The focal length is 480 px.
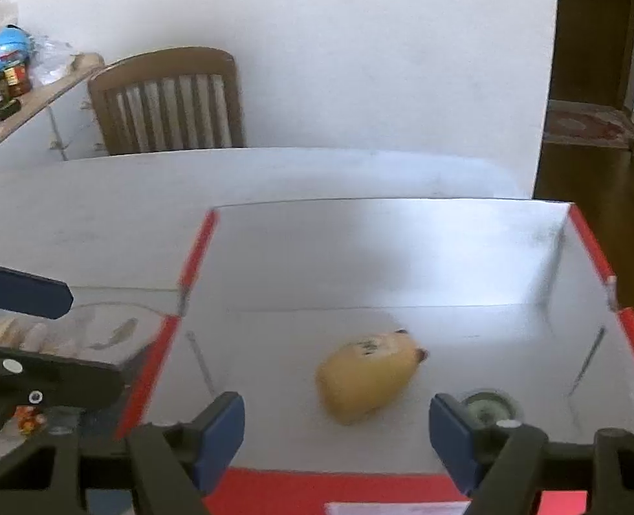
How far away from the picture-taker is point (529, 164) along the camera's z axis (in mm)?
1321

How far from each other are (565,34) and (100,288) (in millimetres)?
2793

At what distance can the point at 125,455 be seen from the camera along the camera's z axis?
0.265 feet

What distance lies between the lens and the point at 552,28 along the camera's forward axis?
105.7 centimetres

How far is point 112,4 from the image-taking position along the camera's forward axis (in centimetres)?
114.3

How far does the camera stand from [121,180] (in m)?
0.643

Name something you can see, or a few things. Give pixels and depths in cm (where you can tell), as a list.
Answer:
- figurine [369,382]: 29.9 cm
- tape dispenser [488,408]
- box [388,505]: 20.0 cm

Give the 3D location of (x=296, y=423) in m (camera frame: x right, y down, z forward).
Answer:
(-0.015, 0.115, 0.322)

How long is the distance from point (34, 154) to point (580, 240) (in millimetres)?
1131

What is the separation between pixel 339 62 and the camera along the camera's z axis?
1.212 meters

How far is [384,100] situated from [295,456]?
3.721ft

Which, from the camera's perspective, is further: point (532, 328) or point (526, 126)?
point (526, 126)

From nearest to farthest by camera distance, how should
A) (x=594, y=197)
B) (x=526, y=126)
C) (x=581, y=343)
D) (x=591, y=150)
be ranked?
(x=581, y=343), (x=526, y=126), (x=594, y=197), (x=591, y=150)

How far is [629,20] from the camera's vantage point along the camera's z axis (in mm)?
2162

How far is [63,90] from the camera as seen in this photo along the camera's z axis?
108.3cm

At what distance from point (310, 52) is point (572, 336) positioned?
3.598 feet

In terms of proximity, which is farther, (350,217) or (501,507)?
(350,217)

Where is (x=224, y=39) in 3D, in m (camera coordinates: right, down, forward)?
(-0.252, -0.590, 1.200)
